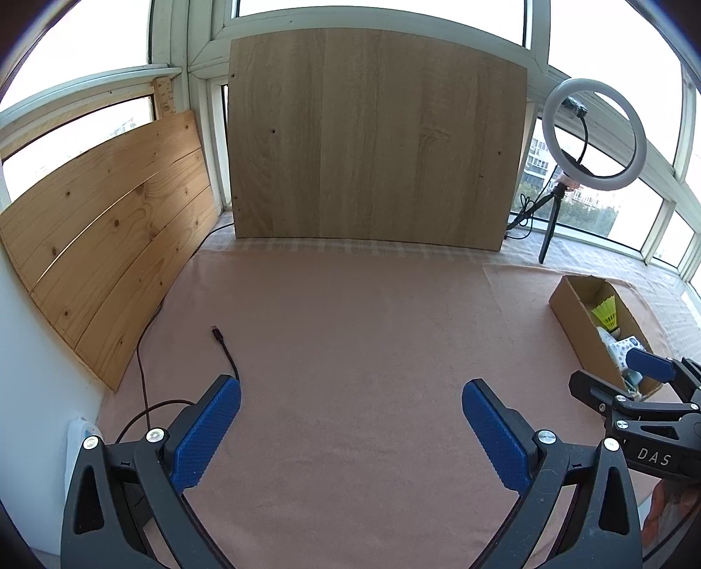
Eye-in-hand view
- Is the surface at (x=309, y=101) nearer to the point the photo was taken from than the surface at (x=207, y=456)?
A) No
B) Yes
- A
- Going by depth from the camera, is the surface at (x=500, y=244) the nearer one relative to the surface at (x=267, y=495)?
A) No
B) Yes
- A
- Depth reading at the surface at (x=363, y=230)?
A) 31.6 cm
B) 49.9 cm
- B
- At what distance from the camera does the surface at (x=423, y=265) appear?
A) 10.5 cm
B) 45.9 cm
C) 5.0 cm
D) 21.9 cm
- B
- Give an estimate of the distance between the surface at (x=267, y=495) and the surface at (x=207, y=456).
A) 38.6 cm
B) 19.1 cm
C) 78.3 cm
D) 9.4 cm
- B
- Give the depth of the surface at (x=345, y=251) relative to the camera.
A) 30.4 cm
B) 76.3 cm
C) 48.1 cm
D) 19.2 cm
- C
